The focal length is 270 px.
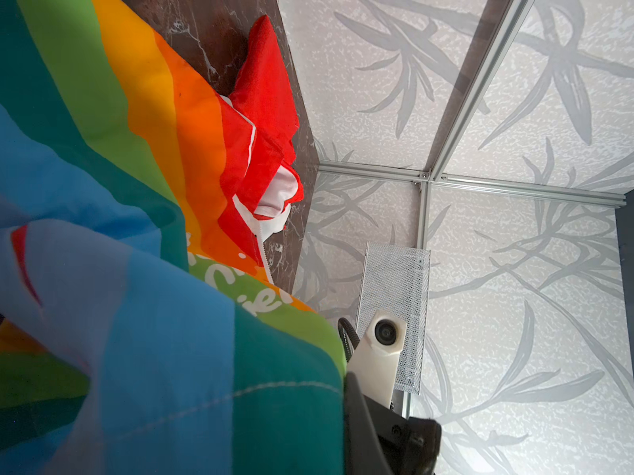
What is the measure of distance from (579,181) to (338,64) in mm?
778

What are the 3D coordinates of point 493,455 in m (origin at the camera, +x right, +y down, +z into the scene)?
(0.458, 0.528, 0.663)

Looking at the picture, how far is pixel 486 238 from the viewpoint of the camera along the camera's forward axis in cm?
81.3

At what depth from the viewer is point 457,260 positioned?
81.0cm

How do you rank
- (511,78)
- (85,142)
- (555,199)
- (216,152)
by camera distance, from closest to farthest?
(85,142) → (216,152) → (511,78) → (555,199)

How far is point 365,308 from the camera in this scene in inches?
30.53

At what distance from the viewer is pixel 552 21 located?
0.414m

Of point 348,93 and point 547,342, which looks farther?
point 547,342

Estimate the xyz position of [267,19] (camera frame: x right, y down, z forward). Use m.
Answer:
(-0.066, -0.275, 0.365)

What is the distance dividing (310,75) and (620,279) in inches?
40.10

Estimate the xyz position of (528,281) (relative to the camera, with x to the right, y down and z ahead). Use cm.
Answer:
(63.5, 12.4, 76.0)

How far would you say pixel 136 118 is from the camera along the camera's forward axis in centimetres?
20.0

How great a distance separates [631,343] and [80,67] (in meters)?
1.188

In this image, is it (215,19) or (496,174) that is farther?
(496,174)

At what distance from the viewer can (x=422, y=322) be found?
2.207 ft

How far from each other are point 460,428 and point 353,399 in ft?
2.761

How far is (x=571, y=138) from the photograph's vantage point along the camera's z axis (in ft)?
2.009

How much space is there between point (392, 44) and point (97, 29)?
50.9cm

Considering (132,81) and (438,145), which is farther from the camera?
(438,145)

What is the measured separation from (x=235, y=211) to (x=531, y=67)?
24.03 inches

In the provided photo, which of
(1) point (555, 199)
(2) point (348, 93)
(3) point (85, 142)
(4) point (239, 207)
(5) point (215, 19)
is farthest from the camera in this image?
(1) point (555, 199)

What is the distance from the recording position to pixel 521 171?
30.16 inches

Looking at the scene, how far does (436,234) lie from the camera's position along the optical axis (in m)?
0.842
